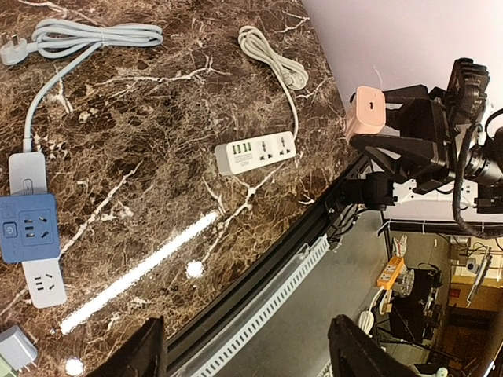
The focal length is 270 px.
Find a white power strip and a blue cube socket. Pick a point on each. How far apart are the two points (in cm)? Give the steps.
White power strip: at (240, 156), depth ~ 41.0 cm
Blue cube socket: at (28, 235), depth ~ 18.3 cm
Offset in the image plane ~ 20.4 cm
Depth offset = 41.0 - 18.3 = 22.7 cm
Distance = sqrt(offset in the image plane**2 + depth offset**2) = sqrt(20.4**2 + 22.7**2) = 30.5 cm
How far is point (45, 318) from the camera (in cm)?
24.5
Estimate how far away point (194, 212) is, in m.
0.392
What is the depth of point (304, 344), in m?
0.565
